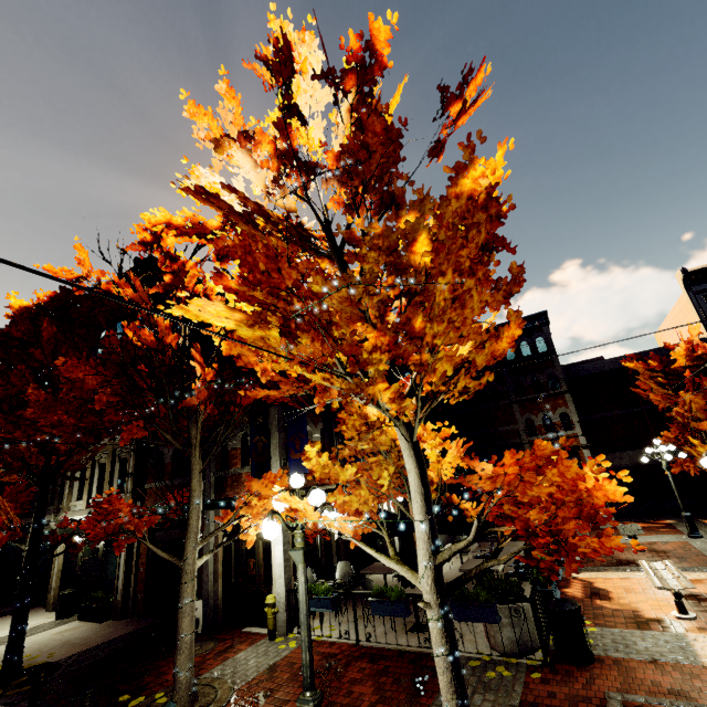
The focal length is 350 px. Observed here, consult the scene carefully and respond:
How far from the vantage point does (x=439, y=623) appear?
4266mm

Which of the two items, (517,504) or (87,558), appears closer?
(517,504)

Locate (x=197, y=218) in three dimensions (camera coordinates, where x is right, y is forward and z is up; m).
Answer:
(-2.17, 4.90, 1.88)

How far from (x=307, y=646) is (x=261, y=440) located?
6.01 m

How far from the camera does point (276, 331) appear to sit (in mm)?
4684

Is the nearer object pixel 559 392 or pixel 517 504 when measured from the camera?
pixel 517 504

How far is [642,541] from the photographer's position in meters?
13.8

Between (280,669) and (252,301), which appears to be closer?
(252,301)

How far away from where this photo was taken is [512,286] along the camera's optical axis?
4.69 meters

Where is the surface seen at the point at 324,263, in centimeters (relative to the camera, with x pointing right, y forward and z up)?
(-56, 677, 172)

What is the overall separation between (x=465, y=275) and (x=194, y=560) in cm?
772

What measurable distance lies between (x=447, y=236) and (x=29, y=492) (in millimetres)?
21797

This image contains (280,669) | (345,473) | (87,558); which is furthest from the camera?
(87,558)

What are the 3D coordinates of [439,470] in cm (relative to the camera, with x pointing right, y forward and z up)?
(131, 542, -179)

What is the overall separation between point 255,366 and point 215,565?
8513 mm

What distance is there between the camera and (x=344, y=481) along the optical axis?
5.24m

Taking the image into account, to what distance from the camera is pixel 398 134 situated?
185 inches

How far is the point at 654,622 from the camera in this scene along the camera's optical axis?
24.4 ft

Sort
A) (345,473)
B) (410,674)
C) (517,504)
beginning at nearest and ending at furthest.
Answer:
(517,504) → (345,473) → (410,674)

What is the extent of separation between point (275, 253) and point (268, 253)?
3.3 inches

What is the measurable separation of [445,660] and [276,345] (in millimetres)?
4411

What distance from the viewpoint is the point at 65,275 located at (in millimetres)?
8500

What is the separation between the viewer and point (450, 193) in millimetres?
4012
